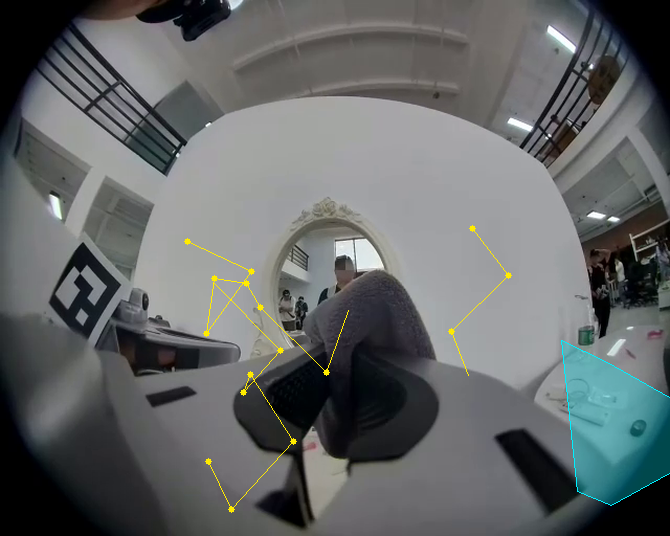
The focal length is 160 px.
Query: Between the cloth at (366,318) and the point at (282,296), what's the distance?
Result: 61.1 cm
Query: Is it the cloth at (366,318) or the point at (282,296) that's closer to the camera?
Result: the cloth at (366,318)
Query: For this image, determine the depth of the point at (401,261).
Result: 53.4 cm
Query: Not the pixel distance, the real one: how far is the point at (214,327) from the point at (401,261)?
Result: 85.2 cm
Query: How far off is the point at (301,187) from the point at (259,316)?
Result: 60.0 cm
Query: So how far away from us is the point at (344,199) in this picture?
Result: 63.8 cm
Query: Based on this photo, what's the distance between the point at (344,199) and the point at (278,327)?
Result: 58.7 cm
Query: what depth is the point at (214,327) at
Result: 60.6 cm
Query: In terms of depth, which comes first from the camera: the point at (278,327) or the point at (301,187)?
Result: the point at (278,327)
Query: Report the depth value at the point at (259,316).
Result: 58.1 cm
